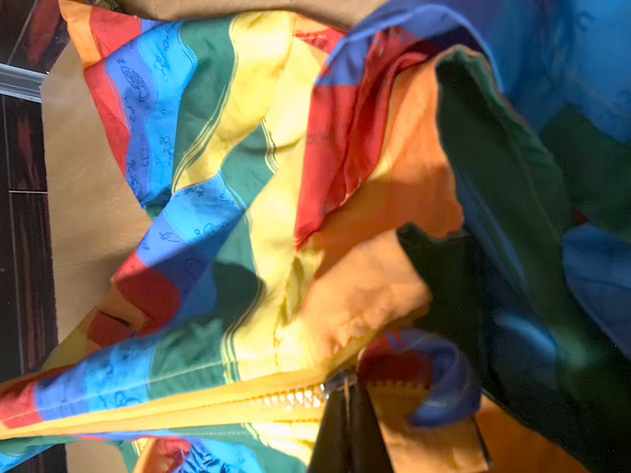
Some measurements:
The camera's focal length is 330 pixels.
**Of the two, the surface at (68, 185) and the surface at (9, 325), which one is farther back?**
The surface at (9, 325).

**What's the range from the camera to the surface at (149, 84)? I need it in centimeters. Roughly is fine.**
~30 centimeters.

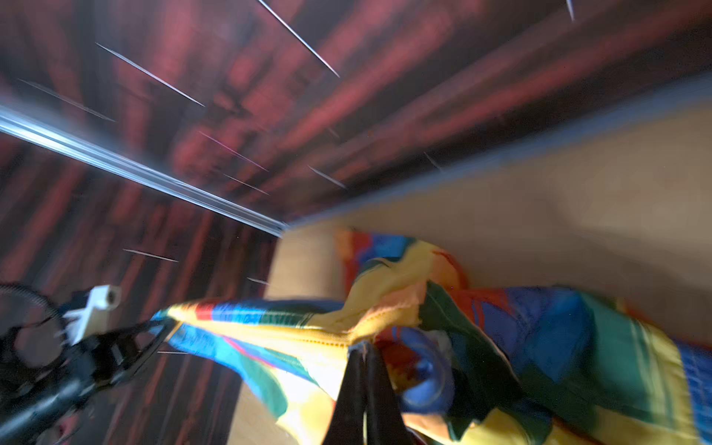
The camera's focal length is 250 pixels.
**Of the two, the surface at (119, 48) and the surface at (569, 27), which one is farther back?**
The surface at (119, 48).

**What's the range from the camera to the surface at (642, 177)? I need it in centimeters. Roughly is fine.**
~28 centimeters.

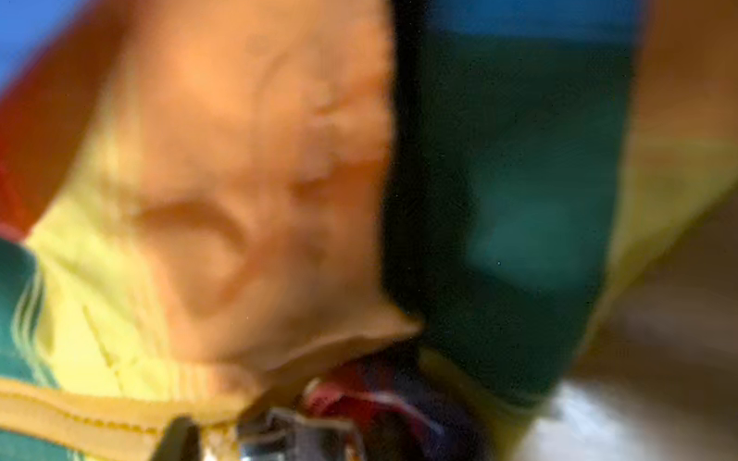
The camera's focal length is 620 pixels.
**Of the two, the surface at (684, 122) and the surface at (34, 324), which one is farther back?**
The surface at (34, 324).

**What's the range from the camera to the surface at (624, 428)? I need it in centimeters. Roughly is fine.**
~11 centimeters.

